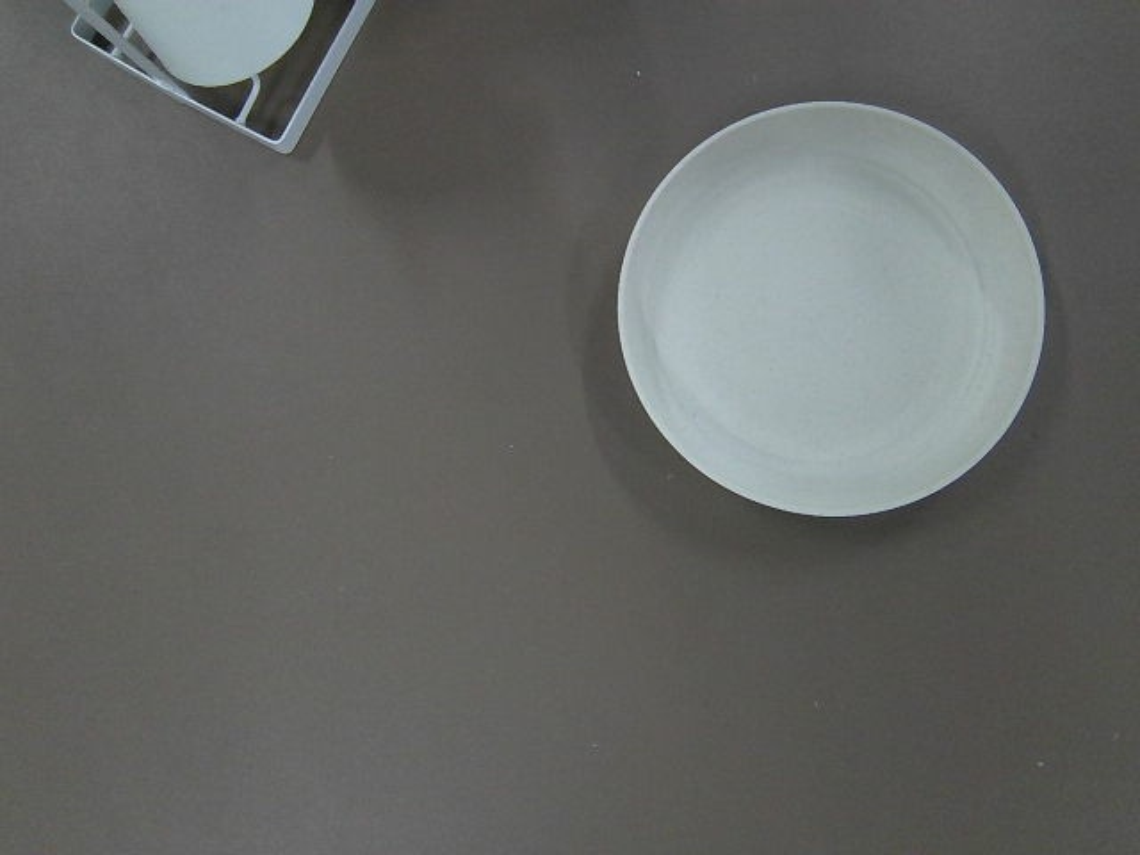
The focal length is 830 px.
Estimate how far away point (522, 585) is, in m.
0.419
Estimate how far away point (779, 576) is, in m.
0.413
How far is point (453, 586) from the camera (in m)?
0.421
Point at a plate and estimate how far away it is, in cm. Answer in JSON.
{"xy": [830, 305], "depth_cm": 41.6}
